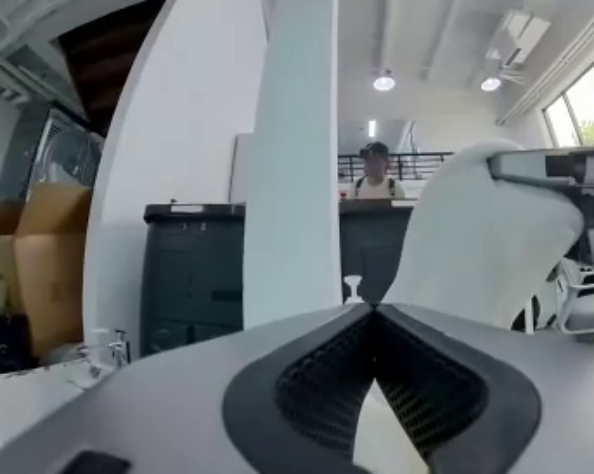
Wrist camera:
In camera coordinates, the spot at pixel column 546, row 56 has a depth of 3.14 meters.
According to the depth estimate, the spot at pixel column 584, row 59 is 2.48 meters from the camera.
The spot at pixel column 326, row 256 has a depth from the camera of 0.62 meters.
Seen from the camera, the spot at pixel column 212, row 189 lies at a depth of 2.01 meters.
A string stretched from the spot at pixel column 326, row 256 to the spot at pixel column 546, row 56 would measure 7.18 meters.
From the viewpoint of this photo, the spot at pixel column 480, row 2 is 3.10 meters away.
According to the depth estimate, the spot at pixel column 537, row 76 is 3.65 meters from the camera.
